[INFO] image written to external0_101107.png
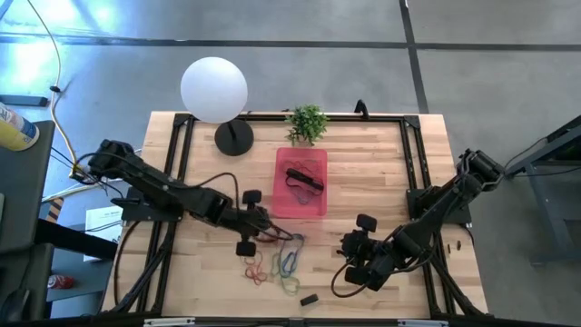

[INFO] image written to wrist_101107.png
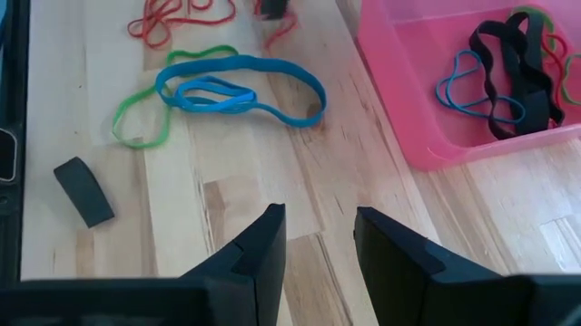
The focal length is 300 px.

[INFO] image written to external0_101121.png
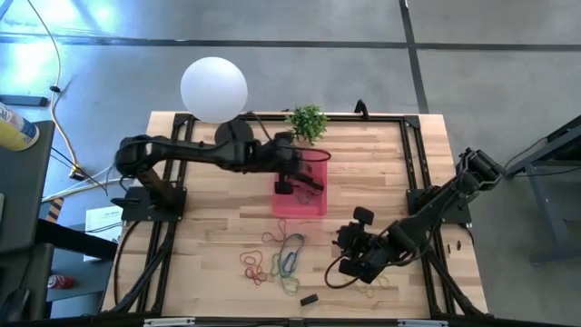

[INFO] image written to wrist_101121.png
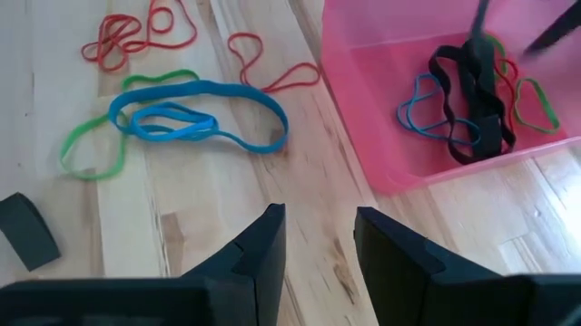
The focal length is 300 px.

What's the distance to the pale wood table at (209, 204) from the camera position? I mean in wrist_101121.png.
approx. 24.0 cm
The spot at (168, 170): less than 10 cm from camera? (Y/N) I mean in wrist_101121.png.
N
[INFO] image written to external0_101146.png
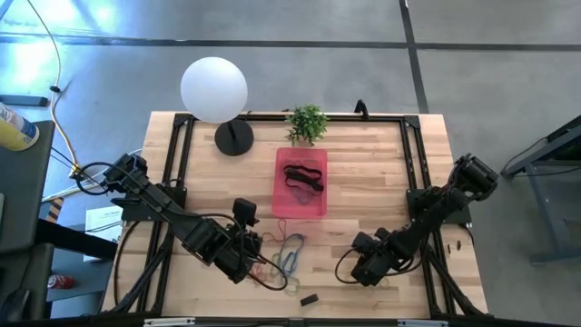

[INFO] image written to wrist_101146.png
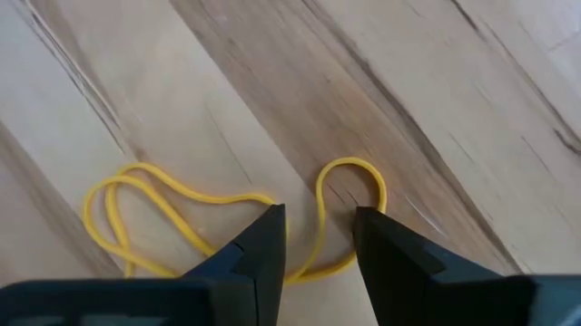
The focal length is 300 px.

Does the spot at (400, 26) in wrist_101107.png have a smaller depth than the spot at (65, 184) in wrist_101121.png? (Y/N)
N
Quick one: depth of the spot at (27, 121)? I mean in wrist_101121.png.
approx. 24.9 cm
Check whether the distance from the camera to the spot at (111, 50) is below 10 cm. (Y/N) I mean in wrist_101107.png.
N
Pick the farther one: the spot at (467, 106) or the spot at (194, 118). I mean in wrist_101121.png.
the spot at (467, 106)
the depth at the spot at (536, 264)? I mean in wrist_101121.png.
approx. 25.0 cm
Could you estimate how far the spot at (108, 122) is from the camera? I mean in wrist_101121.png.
approx. 25.8 cm
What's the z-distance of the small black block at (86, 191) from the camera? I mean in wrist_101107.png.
approx. 22.0 cm
